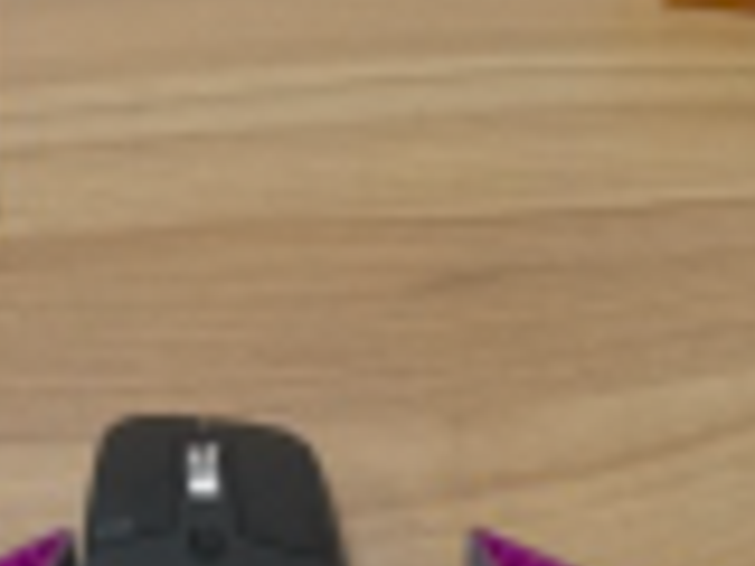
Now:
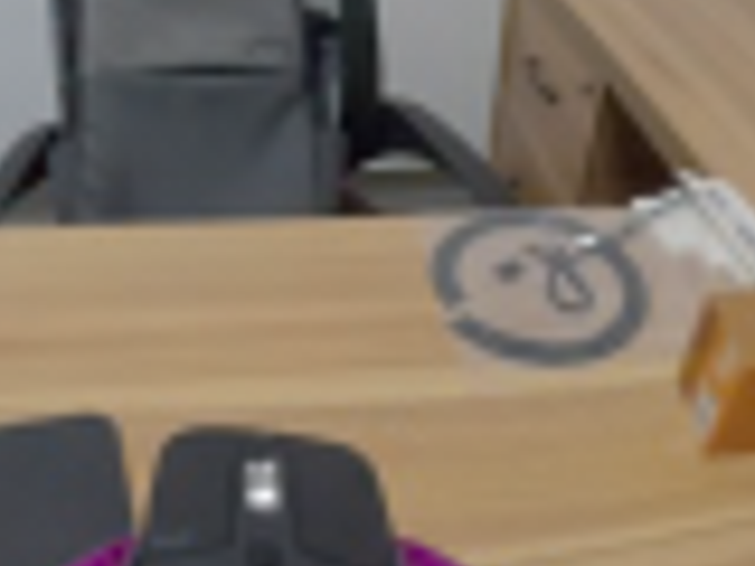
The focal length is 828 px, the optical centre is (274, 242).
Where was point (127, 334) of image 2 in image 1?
out of view
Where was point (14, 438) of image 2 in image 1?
out of view
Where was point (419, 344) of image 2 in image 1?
out of view
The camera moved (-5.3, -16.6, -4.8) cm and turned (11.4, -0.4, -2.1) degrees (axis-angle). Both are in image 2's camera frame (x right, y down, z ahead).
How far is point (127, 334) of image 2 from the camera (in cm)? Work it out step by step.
In image 1: out of view, so can't triangulate
Depth by eye ~ 54.3 cm
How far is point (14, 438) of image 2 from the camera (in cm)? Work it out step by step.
In image 1: out of view, so can't triangulate
Depth by eye ~ 46.6 cm
